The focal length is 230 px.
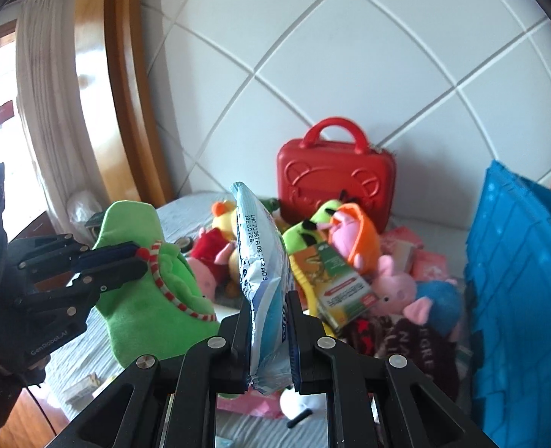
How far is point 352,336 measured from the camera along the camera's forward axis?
0.910 feet

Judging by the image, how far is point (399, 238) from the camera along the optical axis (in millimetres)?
503

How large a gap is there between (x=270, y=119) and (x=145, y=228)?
1.999 ft

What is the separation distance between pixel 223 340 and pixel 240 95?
75.9cm

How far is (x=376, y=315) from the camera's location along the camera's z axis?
301 mm

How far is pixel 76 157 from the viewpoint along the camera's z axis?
117.9 cm

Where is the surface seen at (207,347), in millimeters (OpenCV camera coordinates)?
(-23, 42, 70)

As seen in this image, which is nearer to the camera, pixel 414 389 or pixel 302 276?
pixel 414 389

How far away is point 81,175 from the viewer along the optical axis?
1.25m

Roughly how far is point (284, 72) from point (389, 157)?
0.39 metres

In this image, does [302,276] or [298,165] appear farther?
[298,165]

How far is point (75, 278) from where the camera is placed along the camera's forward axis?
0.388 feet

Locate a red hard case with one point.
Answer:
(333,178)

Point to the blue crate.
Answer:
(523, 280)

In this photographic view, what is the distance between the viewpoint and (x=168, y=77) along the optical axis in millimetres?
703

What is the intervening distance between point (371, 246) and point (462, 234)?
1.590 ft

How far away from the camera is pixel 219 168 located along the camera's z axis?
0.86 m

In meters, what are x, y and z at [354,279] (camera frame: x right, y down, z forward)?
(0.123, 0.085, 0.342)

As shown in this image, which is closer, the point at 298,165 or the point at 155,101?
the point at 298,165
